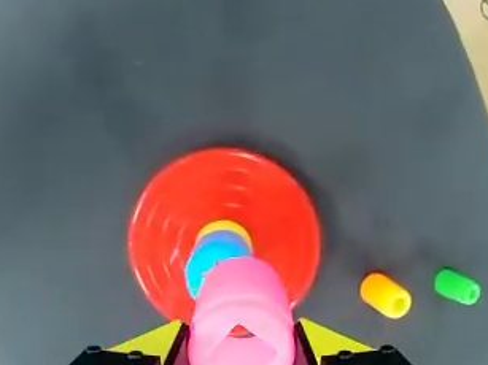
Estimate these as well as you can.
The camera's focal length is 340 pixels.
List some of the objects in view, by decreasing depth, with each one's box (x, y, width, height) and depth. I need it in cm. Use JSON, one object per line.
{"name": "green plastic cup", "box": [434, 268, 48, 37], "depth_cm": 30.0}
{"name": "yellow plastic cup", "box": [359, 273, 53, 46], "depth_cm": 28.4}
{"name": "red plate", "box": [129, 148, 191, 174], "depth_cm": 27.9}

